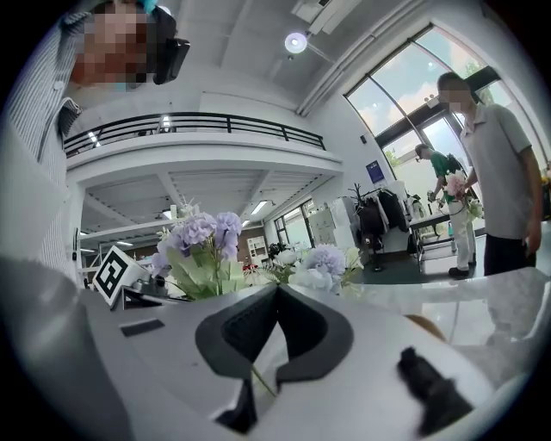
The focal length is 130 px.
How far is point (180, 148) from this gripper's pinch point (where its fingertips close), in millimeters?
2125

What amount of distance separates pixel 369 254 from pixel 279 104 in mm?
4525

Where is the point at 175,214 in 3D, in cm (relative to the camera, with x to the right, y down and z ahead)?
(-121.3, -5.3, 129.7)

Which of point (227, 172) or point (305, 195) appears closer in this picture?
point (227, 172)

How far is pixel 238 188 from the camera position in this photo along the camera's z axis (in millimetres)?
3017

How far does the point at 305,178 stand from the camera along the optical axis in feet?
11.552

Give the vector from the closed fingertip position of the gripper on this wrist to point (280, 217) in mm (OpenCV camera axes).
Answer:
(79, -126, 4824)

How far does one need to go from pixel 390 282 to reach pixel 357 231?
1352mm

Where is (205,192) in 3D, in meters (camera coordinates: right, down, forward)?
(-1.675, -0.618, 2.727)

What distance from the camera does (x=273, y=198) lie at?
170.37 inches

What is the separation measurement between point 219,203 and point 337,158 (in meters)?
3.283

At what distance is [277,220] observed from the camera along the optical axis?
493.7 cm

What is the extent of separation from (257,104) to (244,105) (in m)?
0.389

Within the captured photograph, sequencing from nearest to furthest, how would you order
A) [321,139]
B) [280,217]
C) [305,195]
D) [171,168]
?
[171,168], [321,139], [305,195], [280,217]

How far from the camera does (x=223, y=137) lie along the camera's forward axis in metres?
1.627

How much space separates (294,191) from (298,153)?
78.94 inches

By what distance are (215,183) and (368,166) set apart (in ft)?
10.683

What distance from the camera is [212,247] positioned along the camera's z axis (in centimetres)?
17.2

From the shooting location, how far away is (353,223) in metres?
2.563

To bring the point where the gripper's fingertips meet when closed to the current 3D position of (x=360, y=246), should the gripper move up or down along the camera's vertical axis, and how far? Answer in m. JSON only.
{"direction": "down", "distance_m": 0.528}

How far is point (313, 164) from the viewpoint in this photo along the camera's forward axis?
241.8cm

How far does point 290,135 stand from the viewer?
269.4cm

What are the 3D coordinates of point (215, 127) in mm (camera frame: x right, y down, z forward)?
(-1121, -1654, 1909)

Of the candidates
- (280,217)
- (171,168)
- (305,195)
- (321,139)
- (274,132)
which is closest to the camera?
(171,168)

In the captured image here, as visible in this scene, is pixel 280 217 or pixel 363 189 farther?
pixel 280 217

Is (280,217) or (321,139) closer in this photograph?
(321,139)

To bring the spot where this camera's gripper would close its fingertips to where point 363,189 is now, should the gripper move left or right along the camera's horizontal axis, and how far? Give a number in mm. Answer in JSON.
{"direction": "right", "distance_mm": 1863}
